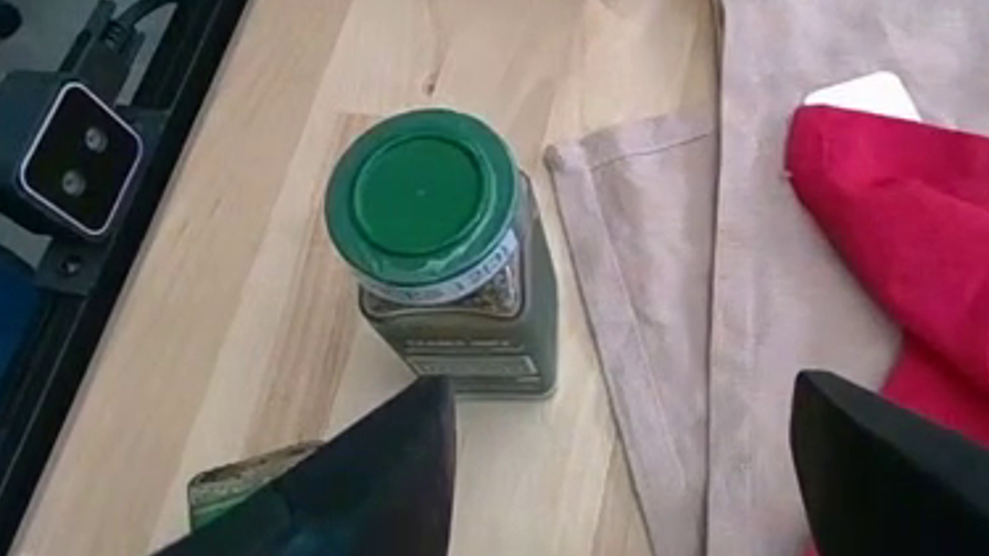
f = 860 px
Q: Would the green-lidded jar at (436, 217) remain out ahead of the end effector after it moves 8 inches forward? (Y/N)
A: N.
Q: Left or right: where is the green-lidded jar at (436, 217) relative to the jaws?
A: Left.
